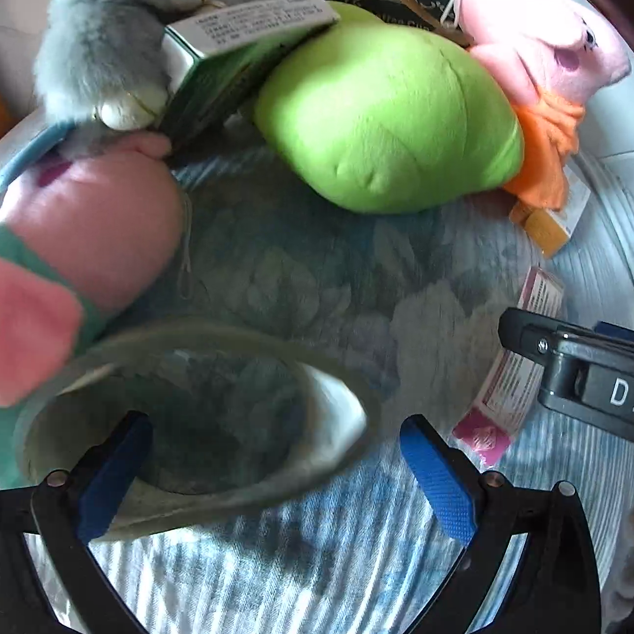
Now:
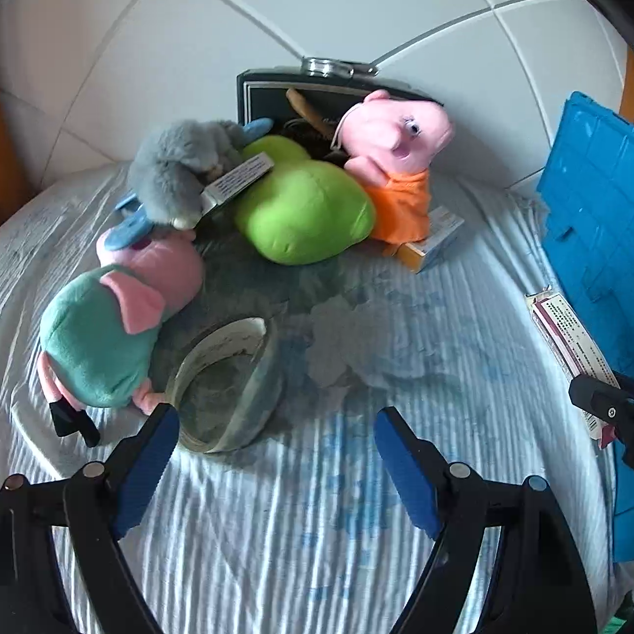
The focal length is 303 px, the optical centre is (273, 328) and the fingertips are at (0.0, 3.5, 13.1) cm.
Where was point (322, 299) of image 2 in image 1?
[415, 288]
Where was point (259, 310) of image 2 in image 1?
[290, 303]
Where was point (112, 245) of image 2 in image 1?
out of view
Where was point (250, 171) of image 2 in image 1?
[289, 13]
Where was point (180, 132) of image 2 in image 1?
out of view
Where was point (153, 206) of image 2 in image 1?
[50, 85]
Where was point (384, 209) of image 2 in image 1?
[531, 143]
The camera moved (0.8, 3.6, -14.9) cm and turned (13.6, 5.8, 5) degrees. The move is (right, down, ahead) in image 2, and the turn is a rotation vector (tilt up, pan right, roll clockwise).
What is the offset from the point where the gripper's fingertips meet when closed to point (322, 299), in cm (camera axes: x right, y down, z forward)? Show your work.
Match in image 1: (415, 288)
Lens distortion: too large to triangulate
Estimated depth ≈ 29.1 cm
Right of the camera = (x - centre x) · depth / focal length = (322 - 273) · 29.1 / 303 = 4.7 cm
Down from the camera = (y - centre y) · depth / focal length = (299 - 328) · 29.1 / 303 = -2.8 cm
From the fingertips = (right, down, depth) - fingertips = (4.7, -2.8, 29.1) - (0.0, 3.5, 13.1) = (4.7, -6.3, 16.0) cm
Would the fingertips close on that exact spot? no
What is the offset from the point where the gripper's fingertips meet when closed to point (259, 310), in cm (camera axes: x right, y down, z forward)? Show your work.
Match in image 1: (290, 303)
Lens distortion: small
Without the rotation = (290, 303) rotated by (-13.6, -5.8, -5) degrees = (260, 375)
Disparity in y = 375 - 310 = 65 px
Pixels from centre = 375 - 328 = 47 px
Depth = (focal length · move down - pixels from centre · move ahead) / disparity = (303 · 3.6 - 47 · (-14.9)) / 65 = (1090.8 - (-700.3)) / 65 = 1791.1 / 65 = 27.6 cm
Right of the camera = (x - centre x) · depth / focal length = (259 - 273) · 27.6 / 303 = -1.3 cm
Down from the camera = (y - centre y) · depth / focal length = (310 - 328) · 27.6 / 303 = -1.6 cm
From the fingertips = (right, down, depth) - fingertips = (-1.3, -1.6, 27.6) - (0.0, 3.5, 13.1) = (-1.3, -5.1, 14.5) cm
Would the fingertips close on that exact spot? no
